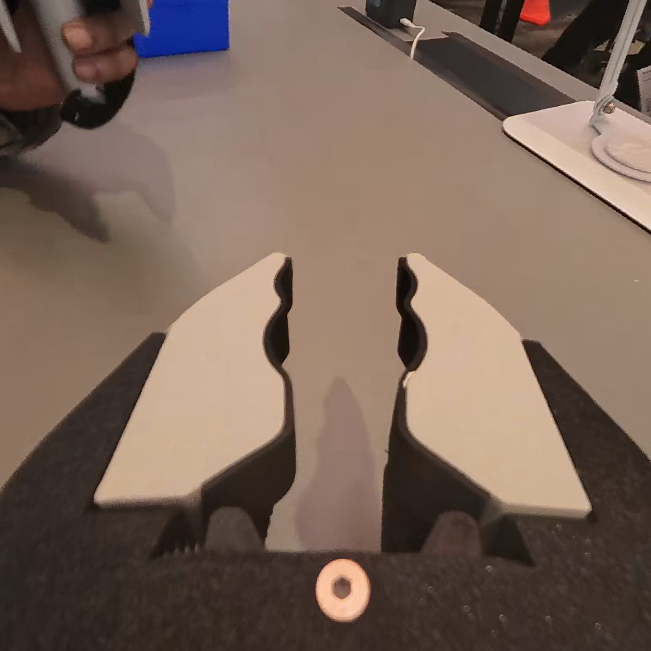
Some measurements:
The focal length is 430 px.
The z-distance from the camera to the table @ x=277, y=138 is 389 mm.
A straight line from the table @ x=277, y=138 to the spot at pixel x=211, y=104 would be 93 mm long.
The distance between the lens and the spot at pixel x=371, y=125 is 413 mm.
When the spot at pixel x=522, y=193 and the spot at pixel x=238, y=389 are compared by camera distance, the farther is the spot at pixel x=522, y=193.
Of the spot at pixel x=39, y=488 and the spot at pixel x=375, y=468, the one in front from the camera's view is the spot at pixel x=39, y=488.
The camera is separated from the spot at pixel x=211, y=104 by 425 mm.
